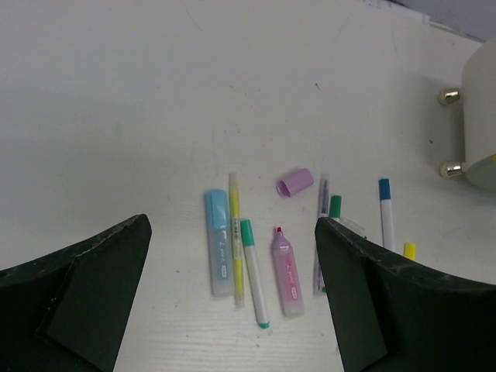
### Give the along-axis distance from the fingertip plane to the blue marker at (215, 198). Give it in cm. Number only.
12.8

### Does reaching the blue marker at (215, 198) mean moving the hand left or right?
left

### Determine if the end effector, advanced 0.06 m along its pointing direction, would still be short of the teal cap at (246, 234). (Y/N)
Y.

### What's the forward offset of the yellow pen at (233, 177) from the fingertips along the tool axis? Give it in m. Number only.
0.160

